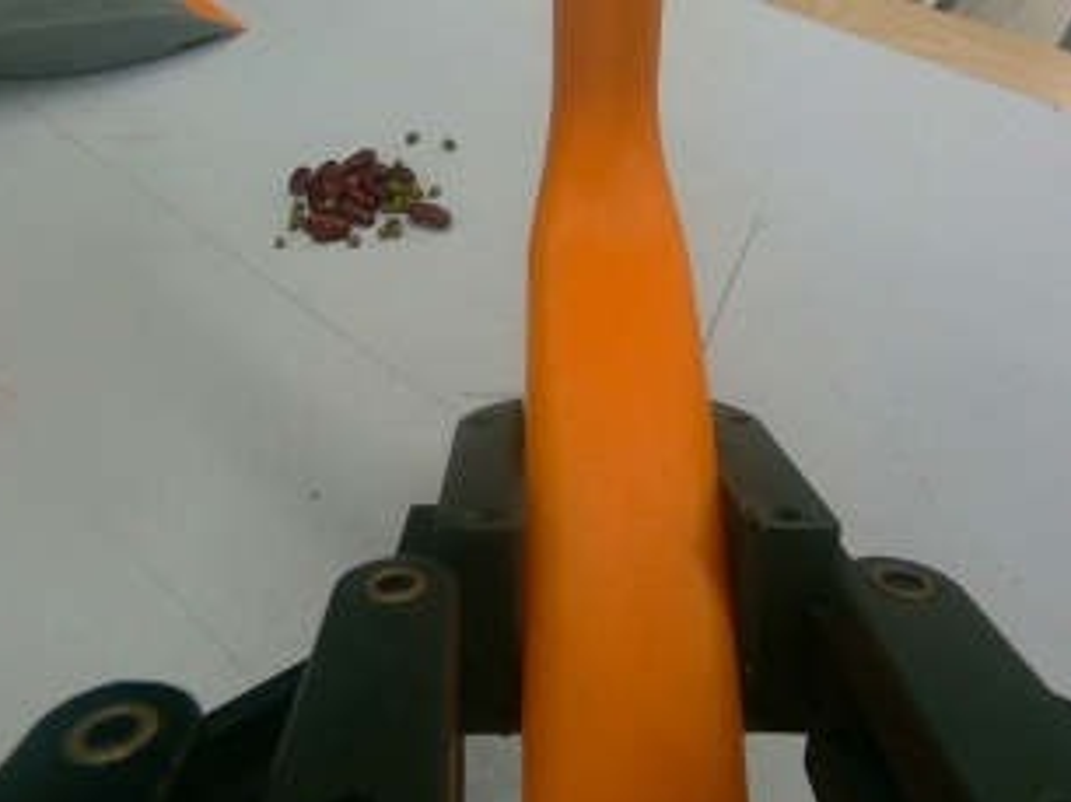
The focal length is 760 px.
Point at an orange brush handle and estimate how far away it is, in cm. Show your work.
Location: (617, 351)
Opposite edges: (526, 420), (712, 420)
Size in pixels = 712 − 526 = 186 px
Actual size ≈ 2.3 cm
Distance = focal length × actual size ÷ size in pixels = 760 × 2.3 ÷ 186 = 9.4 cm
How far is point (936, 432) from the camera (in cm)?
23.3
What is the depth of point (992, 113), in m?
0.333
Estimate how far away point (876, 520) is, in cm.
21.5
